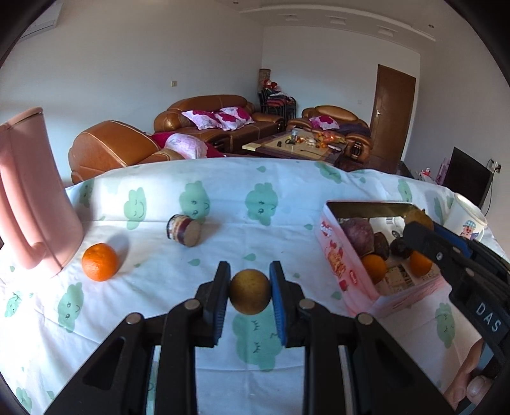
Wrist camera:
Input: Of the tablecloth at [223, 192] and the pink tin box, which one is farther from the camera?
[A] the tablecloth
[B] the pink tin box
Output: [A] the tablecloth
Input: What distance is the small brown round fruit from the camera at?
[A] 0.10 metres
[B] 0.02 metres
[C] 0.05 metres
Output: [A] 0.10 metres
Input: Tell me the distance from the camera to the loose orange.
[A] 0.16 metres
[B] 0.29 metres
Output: [A] 0.16 metres
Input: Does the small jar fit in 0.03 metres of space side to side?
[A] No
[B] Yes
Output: [A] No
